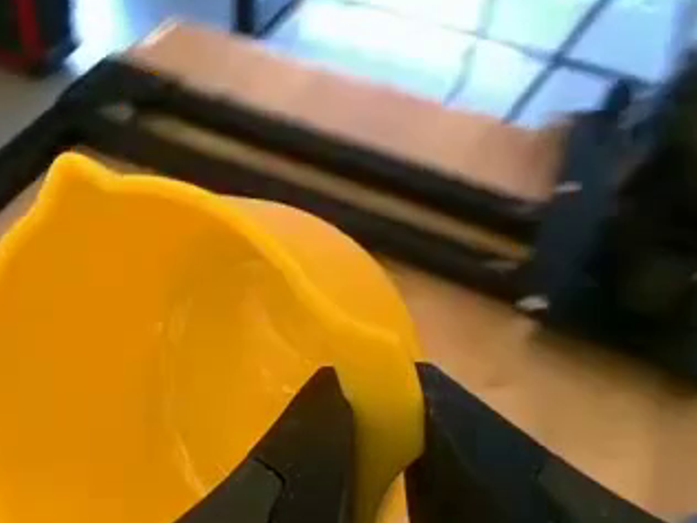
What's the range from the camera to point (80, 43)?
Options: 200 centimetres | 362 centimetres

200 centimetres

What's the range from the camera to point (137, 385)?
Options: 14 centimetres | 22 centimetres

14 centimetres

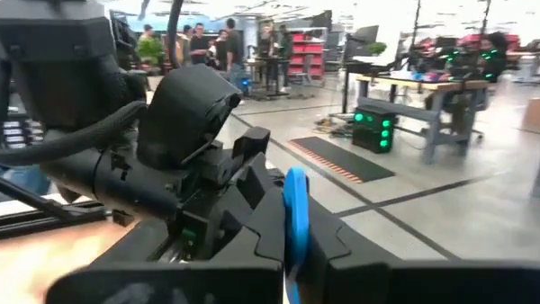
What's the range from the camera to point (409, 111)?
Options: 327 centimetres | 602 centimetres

327 centimetres

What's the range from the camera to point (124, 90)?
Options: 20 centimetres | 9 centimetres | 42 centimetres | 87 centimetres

20 centimetres

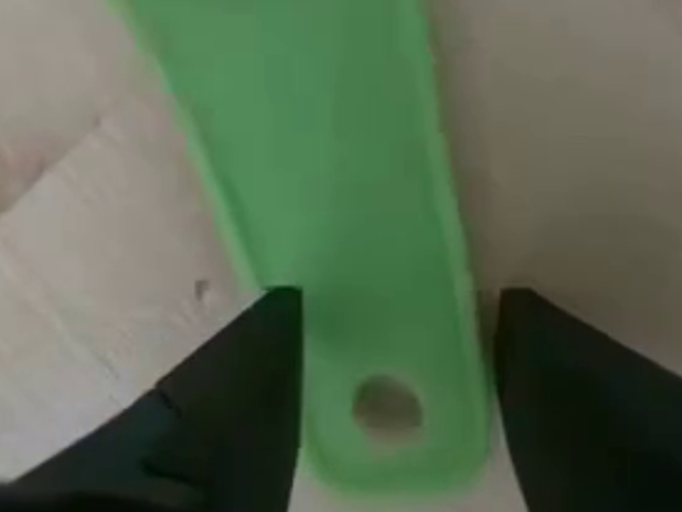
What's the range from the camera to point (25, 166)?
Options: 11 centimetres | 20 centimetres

11 centimetres

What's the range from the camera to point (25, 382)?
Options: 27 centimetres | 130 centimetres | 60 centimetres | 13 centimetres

13 centimetres

